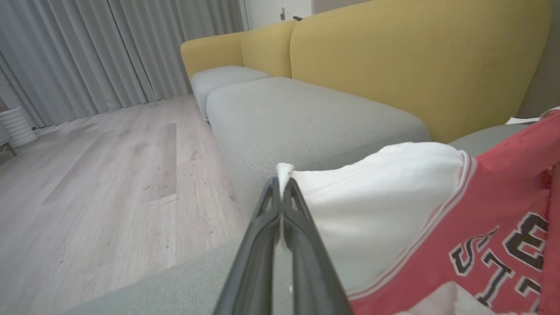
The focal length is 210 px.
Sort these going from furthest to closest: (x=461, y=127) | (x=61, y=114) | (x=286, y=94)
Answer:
(x=61, y=114)
(x=286, y=94)
(x=461, y=127)

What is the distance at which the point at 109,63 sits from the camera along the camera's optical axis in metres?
2.621

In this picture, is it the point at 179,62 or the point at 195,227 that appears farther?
the point at 179,62

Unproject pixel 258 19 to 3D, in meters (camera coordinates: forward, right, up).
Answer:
(2.456, -0.256, 1.730)

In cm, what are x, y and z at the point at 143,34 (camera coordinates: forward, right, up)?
(263.9, -174.6, 169.3)

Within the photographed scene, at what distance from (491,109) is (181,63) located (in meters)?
3.342

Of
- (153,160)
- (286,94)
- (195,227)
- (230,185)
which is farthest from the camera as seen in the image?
(153,160)

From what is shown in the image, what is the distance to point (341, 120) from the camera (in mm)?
611

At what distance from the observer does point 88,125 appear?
7.706 feet

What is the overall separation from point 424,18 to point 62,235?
155.0cm

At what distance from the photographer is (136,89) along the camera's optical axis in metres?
2.848

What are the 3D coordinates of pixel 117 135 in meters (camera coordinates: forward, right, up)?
(1.874, -1.459, 0.279)

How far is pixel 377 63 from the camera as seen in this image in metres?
0.778

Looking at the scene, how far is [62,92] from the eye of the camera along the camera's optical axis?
2.548 m

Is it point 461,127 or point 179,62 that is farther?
point 179,62

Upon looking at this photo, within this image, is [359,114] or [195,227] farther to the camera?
[195,227]

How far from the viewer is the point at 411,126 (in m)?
0.602

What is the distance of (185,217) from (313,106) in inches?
26.55

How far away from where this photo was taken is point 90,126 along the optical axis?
2303mm

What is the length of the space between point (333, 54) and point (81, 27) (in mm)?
3151

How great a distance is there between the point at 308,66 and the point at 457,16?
79.0 cm

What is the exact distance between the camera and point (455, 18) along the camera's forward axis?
1.722ft

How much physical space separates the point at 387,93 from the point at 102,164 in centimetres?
173.7
